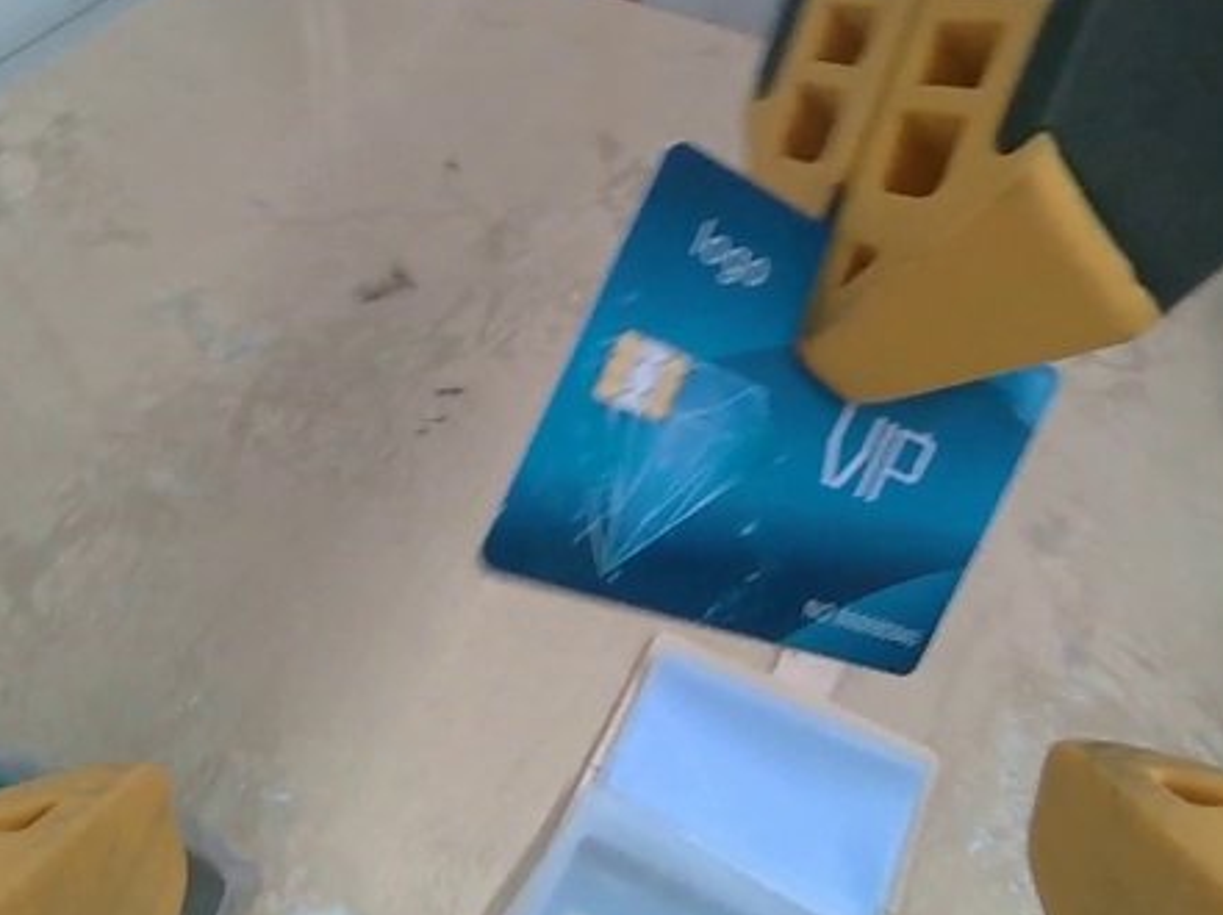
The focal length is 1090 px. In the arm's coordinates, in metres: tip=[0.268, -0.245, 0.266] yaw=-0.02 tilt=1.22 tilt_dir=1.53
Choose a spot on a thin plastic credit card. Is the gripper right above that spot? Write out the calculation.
Thin plastic credit card: pixel (750, 450)
Where the gripper would land: below the image
Offset right in the image ≈ 0.020 m
Offset up in the image ≈ 0.051 m
Image right, in the arm's axes = (cos(yaw), sin(yaw)) = (cos(-0.02), sin(-0.02)) = (1.000, -0.020)
Image up, in the arm's axes = (-sin(yaw), cos(yaw)) = (0.020, 1.000)
Move = offset right × image right + offset up × image up = 0.020 × (1.000, -0.020) + 0.051 × (0.020, 1.000) = (0.021, 0.051) m
Goal = tip + move = (0.268, -0.245) + (0.021, 0.051) = (0.289, -0.194) m
Length of the move = √(0.021² + 0.051²) = 0.055 m
Lined up (within 0.02 m)? 0.055 ≥ 0.02, so no
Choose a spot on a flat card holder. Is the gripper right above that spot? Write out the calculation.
Flat card holder: pixel (708, 880)
Where the gripper would land: below the image
Offset right in the image ≈ 0.050 m
Offset up in the image ≈ 0.083 m
Image right, in the arm's axes = (cos(yaw), sin(yaw)) = (cos(-0.02), sin(-0.02)) = (1.000, -0.020)
Image up, in the arm's axes = (-sin(yaw), cos(yaw)) = (0.020, 1.000)
Move = offset right × image right + offset up × image up = 0.050 × (1.000, -0.020) + 0.083 × (0.020, 1.000) = (0.052, 0.082) m
Goal = tip + move = (0.268, -0.245) + (0.052, 0.082) = (0.320, -0.163) m
Length of the move = √(0.052² + 0.082²) = 0.097 m
Lined up (within 0.02 m)? 0.097 ≥ 0.02, so no
